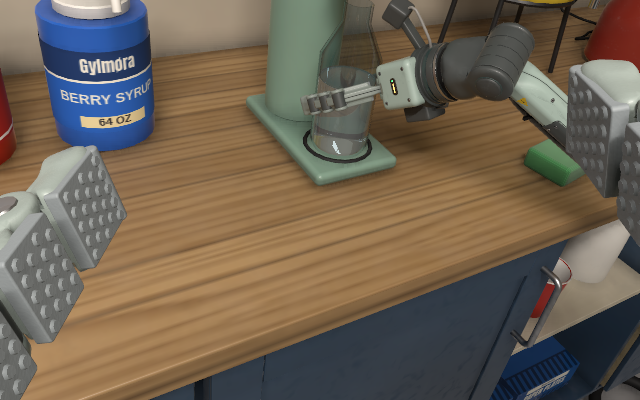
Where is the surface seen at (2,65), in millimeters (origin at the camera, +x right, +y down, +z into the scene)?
(-485, -205, 896)

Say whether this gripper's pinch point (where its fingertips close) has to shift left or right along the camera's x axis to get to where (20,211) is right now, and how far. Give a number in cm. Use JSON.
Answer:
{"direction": "left", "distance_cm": 6.6}

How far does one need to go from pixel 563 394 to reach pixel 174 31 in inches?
50.72

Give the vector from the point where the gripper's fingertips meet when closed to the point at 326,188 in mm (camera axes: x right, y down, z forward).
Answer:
(6, -1, 615)

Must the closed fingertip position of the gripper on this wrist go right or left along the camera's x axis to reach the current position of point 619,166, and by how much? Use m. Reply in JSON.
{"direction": "right", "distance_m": 0.060}

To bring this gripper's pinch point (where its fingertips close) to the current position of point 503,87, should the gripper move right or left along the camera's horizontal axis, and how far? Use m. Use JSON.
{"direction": "right", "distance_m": 0.173}

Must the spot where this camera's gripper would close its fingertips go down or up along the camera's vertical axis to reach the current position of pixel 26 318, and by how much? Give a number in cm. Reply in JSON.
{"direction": "down", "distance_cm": 3.8}

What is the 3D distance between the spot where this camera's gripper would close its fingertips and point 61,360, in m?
0.462

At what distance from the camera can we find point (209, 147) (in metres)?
0.809

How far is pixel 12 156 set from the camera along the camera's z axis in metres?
0.743

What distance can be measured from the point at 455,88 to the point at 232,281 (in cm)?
30.5

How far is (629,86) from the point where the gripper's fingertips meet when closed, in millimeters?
68

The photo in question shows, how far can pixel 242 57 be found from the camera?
1.047 m

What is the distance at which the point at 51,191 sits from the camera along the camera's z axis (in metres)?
0.132

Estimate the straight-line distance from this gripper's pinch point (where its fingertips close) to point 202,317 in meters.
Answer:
0.459

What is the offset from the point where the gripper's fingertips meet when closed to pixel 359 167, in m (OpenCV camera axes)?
(0.050, -0.029, 0.631)

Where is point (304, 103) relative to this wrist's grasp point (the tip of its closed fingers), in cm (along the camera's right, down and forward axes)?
(-2.1, -10.5, 57.4)

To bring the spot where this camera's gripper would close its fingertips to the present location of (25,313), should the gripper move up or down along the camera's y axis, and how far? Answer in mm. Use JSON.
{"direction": "down", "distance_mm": 37}

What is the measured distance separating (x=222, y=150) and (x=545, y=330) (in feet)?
2.503

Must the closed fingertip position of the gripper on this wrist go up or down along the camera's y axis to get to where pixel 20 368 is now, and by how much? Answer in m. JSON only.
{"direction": "down", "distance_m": 0.046}
